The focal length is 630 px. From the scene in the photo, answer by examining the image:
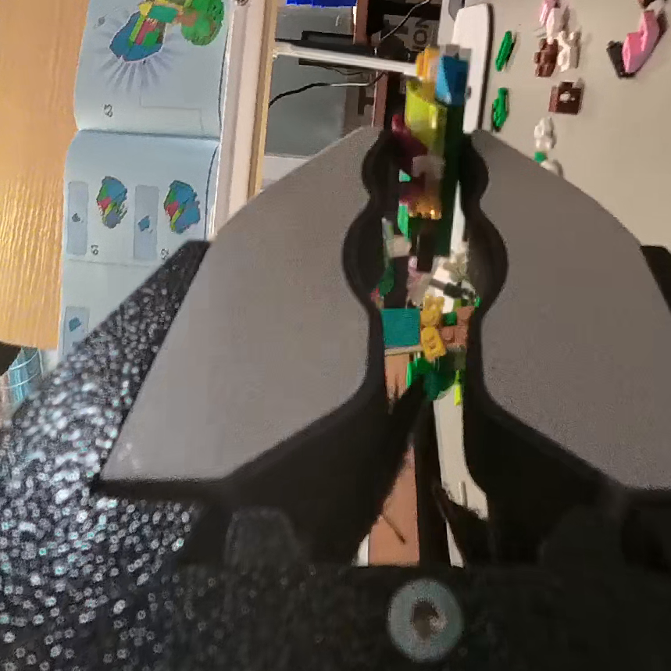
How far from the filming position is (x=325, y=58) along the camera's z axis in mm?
464

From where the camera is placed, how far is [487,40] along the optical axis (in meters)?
0.346

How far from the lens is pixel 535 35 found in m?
0.250

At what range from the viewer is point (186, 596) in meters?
0.059

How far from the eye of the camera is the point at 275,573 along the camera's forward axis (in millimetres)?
60

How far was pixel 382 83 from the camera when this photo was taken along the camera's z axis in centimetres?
168.4

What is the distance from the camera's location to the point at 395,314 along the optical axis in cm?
27.8

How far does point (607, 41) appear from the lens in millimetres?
171
